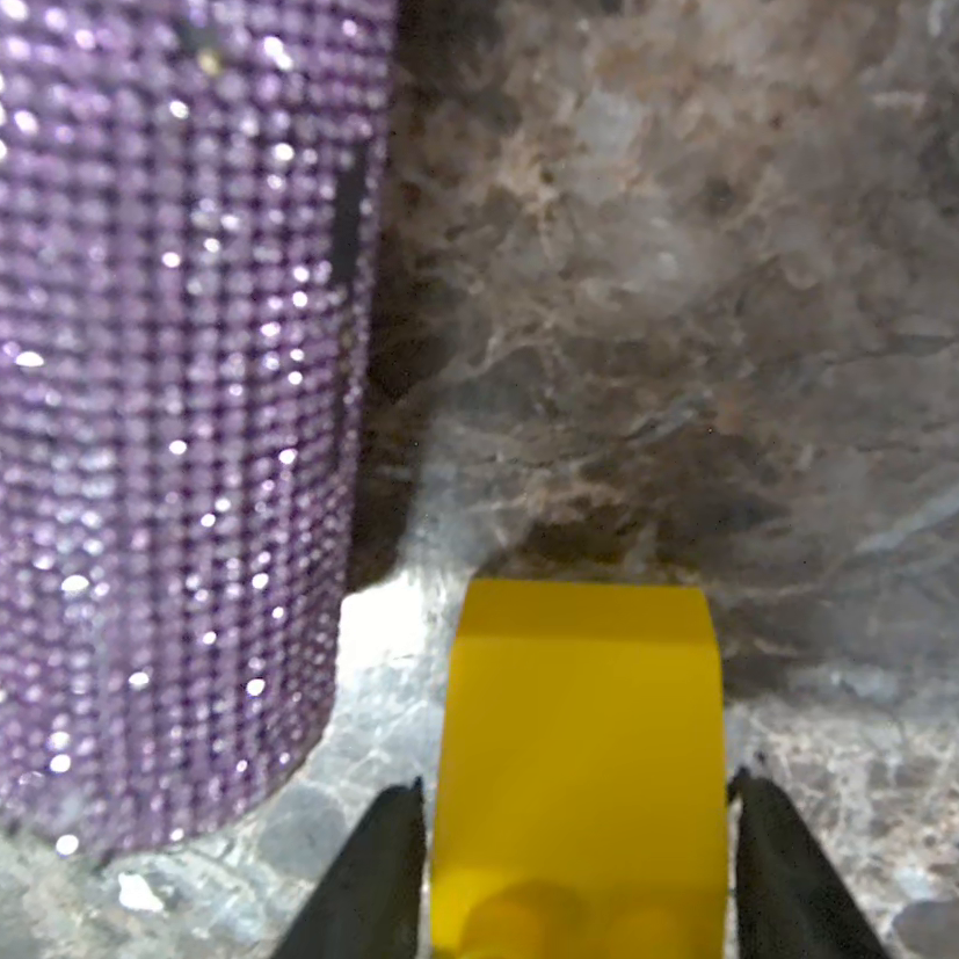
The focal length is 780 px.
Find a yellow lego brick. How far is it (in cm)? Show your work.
Pixel: (580, 848)
Endpoints: (438, 800), (725, 810)
Size in the image = sqrt((725 - 438)**2 + (810 - 800)**2) = 287 px
Real size ~ 3.1 cm
Depth = focal length * real size / size in the image = 780 * 3.1 / 287 = 8.4 cm
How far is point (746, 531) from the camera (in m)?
0.10
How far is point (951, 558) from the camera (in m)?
0.10
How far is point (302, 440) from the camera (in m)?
0.07
